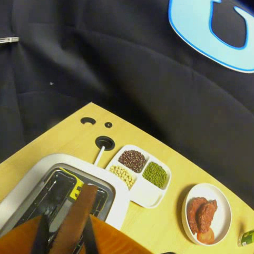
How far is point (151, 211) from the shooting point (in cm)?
35.6

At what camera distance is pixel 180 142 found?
586mm

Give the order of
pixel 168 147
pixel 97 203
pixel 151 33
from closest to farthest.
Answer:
pixel 97 203 → pixel 151 33 → pixel 168 147

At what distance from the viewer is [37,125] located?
0.72 m

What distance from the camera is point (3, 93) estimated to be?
57.8 cm

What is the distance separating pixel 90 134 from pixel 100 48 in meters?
0.33

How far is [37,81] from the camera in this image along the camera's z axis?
0.67 metres

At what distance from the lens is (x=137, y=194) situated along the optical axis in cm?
36.7

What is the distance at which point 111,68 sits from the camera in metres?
0.55

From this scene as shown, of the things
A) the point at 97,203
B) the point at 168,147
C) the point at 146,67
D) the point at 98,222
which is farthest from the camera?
the point at 168,147

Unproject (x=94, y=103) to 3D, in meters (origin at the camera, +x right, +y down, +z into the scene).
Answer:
(-0.124, -0.108, 0.675)

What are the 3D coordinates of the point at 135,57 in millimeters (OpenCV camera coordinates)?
(41, -244, 496)

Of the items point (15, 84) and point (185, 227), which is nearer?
point (185, 227)

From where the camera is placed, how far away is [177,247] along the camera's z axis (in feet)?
0.96

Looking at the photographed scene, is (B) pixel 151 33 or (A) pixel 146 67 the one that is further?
(A) pixel 146 67

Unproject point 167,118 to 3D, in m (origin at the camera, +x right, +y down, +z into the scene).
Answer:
(0.137, -0.035, 0.565)

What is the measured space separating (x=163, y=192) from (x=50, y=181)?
305 mm

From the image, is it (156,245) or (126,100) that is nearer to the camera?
(156,245)

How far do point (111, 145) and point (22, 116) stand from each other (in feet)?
1.64

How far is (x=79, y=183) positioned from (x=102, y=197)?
0.03 meters

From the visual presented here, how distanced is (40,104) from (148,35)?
22.50 inches

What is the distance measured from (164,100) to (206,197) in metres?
0.35

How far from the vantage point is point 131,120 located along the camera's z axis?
643mm
